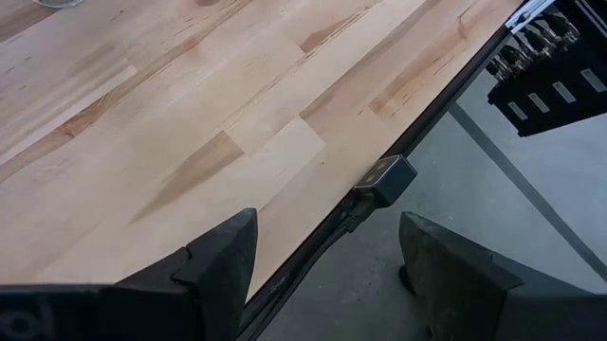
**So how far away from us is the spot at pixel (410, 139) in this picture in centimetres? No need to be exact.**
35 cm

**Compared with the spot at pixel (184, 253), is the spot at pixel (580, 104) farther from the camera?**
yes

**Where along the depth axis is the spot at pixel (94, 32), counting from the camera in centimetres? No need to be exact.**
29 cm

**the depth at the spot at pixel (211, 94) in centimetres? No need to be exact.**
30 cm

